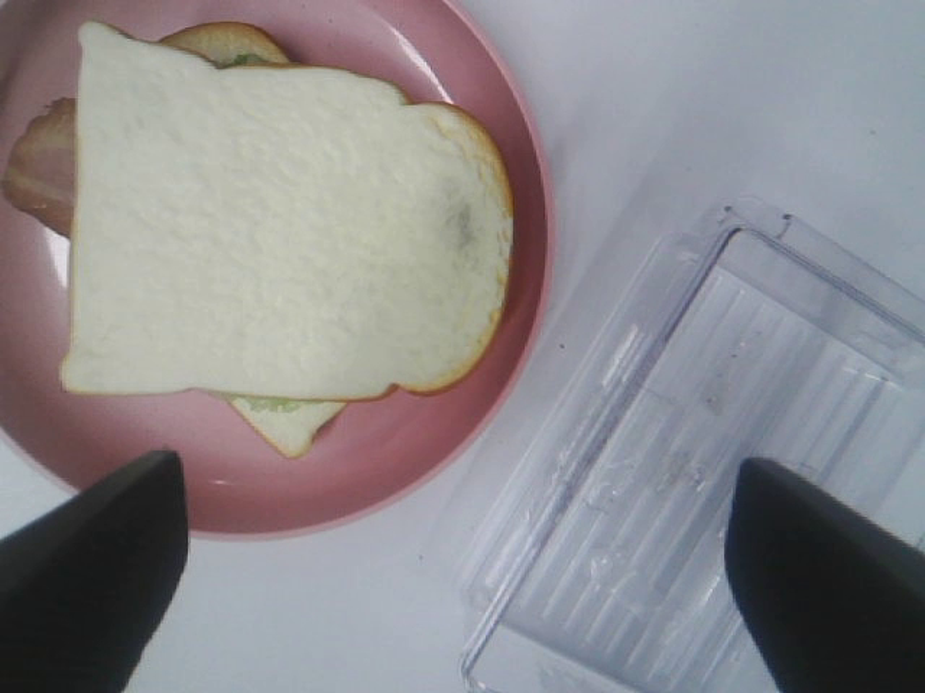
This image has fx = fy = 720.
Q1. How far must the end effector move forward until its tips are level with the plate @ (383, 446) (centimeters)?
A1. approx. 14.0 cm

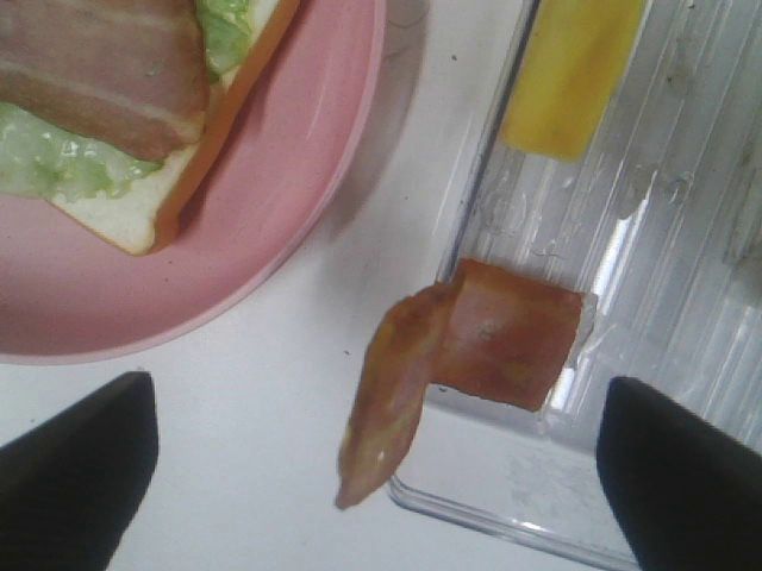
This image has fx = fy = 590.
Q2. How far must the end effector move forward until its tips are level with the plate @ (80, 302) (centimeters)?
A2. approx. 7.6 cm

